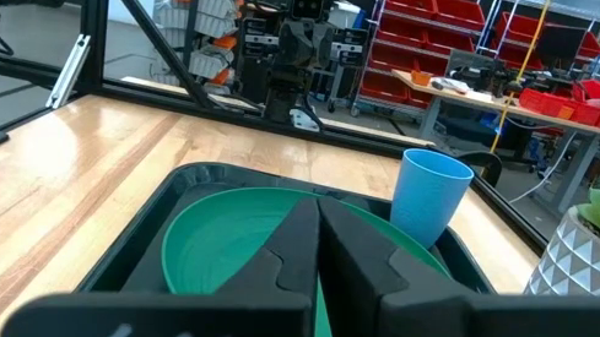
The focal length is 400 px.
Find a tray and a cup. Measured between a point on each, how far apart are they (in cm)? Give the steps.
Tray: at (128, 270), depth ≈ 31.9 cm
Cup: at (433, 183), depth ≈ 41.1 cm
Gap across the image ≈ 29.0 cm
Depth gap = 41.1 − 31.9 = 9.2 cm
Distance = √(gap across the image² + depth gap²) = √(29.0² + 9.2²) = 30.4 cm
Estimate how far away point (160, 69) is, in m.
2.957
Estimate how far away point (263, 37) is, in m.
0.560
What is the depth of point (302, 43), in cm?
53.0
